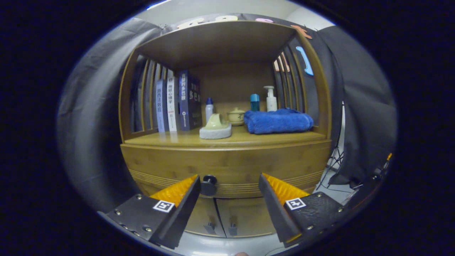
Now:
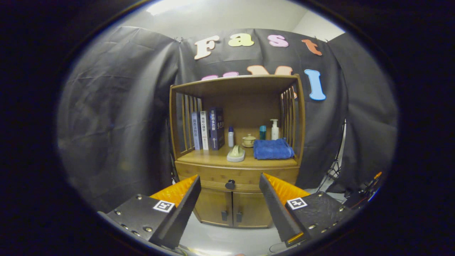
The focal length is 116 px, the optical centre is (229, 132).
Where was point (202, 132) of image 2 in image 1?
[168, 104]
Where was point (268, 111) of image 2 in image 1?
[259, 81]
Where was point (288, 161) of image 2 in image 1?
[307, 133]
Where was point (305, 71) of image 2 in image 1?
[297, 48]
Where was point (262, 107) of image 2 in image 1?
[251, 76]
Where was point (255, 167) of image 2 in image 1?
[253, 146]
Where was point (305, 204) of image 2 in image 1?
on the gripper
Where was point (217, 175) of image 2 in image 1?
[181, 167]
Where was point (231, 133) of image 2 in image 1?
[209, 107]
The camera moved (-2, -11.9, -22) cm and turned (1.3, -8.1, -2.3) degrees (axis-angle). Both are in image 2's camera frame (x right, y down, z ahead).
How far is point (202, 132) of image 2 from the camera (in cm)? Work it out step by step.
In image 1: (168, 104)
Lens distortion: too large to triangulate
Depth by eye ≈ 64.8 cm
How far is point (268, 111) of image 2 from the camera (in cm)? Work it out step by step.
In image 1: (259, 81)
Lens distortion: too large to triangulate
Depth by eye ≈ 72.2 cm
